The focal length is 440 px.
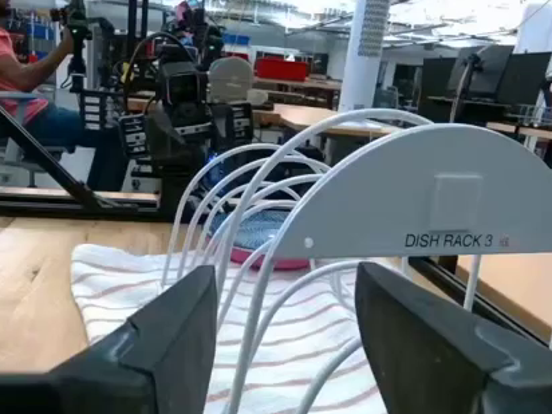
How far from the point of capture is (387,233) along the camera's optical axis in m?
0.207

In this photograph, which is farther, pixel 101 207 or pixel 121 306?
pixel 101 207

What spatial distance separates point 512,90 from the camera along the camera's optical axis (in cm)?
355.8

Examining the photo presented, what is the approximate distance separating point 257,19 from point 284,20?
31.6 centimetres

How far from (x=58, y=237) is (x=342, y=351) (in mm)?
459

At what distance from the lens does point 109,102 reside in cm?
259.5

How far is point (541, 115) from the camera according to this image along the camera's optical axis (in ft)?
10.524

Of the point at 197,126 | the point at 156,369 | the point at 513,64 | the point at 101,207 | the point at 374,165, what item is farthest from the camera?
the point at 513,64

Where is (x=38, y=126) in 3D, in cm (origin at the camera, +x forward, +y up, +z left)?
(252.0, 48.7, 144.0)

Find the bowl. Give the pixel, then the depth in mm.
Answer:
(255, 228), 718 mm

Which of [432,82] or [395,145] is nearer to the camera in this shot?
[395,145]

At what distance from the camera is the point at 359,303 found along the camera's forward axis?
0.104 meters

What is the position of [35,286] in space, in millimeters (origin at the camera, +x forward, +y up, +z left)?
(473, -90, 276)

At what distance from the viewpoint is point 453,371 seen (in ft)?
0.221

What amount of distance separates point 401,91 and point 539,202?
5.313m

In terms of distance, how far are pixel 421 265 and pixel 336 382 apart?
1.118 ft

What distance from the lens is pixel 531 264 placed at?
30.62 inches

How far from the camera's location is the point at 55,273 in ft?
1.676
